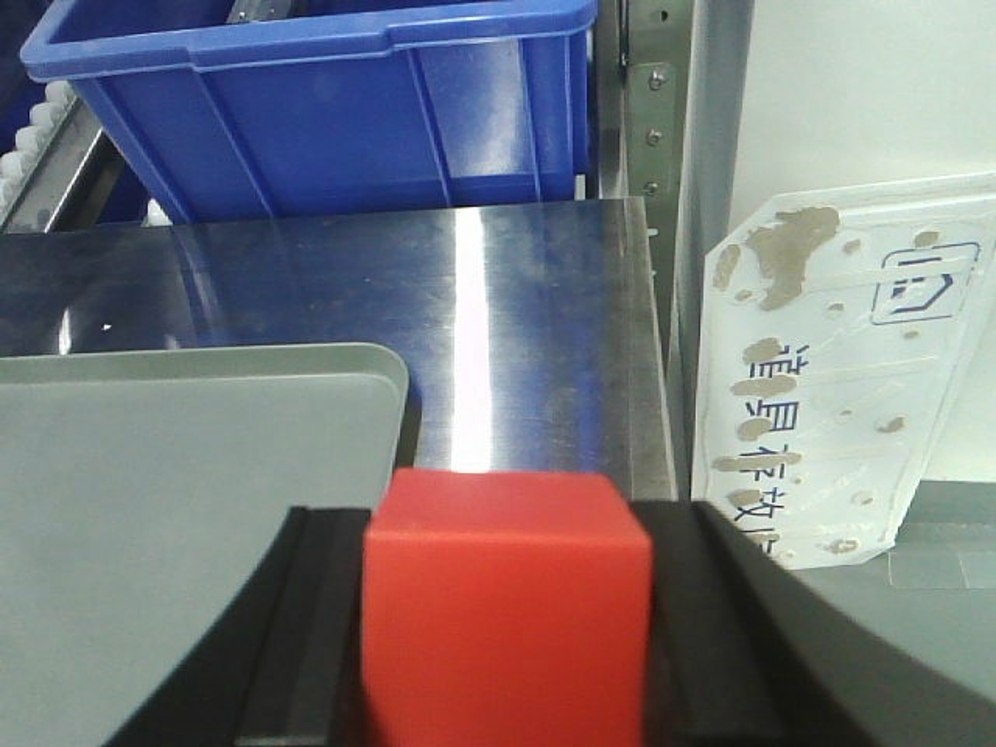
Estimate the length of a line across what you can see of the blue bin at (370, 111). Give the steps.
Actual span ~ 31.0 cm
Edges: (94, 111), (587, 111)
Span in pixels = 587 - 94 = 493 px
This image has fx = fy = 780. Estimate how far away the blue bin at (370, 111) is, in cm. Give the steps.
Depth = focal length * actual span / span in pixels = 780 * 31.0 / 493 = 49.0 cm
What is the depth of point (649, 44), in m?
0.580
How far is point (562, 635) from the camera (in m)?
0.087
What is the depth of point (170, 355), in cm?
43.0
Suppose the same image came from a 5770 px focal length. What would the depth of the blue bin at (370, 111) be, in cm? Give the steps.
Depth = focal length * actual span / span in pixels = 5770 * 31.0 / 493 = 362.8 cm
